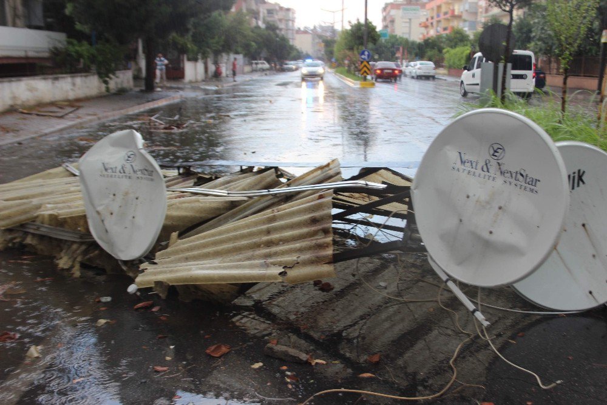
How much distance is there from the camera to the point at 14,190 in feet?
19.8

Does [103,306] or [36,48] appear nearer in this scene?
[103,306]

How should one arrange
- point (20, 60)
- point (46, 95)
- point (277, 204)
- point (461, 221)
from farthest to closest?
point (20, 60), point (46, 95), point (277, 204), point (461, 221)

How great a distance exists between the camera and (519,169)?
2.78 metres

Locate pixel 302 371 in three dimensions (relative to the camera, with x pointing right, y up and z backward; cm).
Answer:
(-1, -101, -327)

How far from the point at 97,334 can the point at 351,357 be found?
1776 millimetres

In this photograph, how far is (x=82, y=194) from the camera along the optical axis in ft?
16.1

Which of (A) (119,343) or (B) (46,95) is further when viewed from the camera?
(B) (46,95)

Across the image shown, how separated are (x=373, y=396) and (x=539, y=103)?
18.5ft

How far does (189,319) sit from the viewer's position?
3.97 metres

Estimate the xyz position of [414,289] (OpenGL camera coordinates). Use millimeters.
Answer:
(902, -709, -4422)

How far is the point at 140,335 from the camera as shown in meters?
3.74

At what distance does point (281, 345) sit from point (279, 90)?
3119 centimetres

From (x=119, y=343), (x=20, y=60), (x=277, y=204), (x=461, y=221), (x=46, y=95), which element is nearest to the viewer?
(x=461, y=221)

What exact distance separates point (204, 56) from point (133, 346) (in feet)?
138

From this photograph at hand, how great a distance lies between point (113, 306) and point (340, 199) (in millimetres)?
2312

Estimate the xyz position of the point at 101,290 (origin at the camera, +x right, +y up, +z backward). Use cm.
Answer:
(-169, -73, -454)

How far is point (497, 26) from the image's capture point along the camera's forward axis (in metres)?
9.74

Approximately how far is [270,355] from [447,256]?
1.26 m

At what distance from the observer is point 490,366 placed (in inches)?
130

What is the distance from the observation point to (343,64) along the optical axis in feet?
252

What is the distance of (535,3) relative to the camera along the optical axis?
2006 cm

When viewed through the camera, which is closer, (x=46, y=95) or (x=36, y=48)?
(x=46, y=95)
